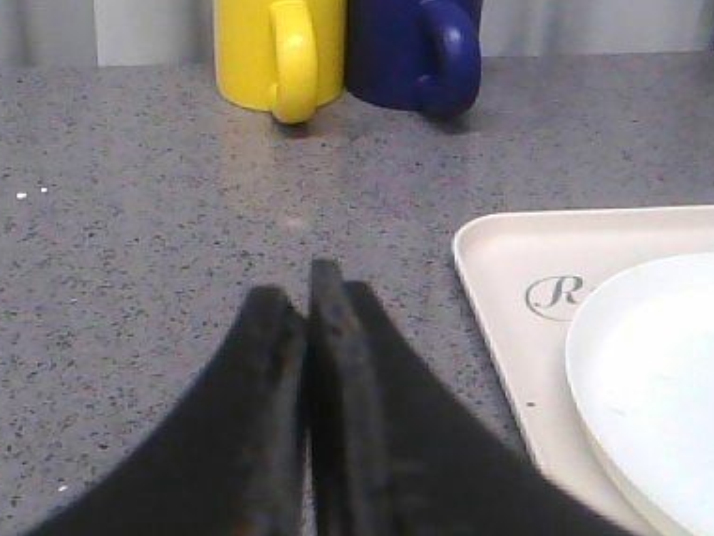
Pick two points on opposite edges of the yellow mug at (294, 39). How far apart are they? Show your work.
Actual span ≈ 8.5 cm
Opposite edges: (215, 39), (344, 39)
Span in pixels = 344 - 215 = 129 px
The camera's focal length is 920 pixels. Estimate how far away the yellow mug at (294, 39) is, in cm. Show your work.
Distance from the camera = focal length · actual span / span in pixels = 920 · 8.5 / 129 = 60.6 cm
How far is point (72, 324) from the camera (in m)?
0.404
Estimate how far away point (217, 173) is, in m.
0.527
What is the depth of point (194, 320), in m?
0.406
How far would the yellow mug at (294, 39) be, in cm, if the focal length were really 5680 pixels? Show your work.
Distance from the camera = focal length · actual span / span in pixels = 5680 · 8.5 / 129 = 374.3 cm
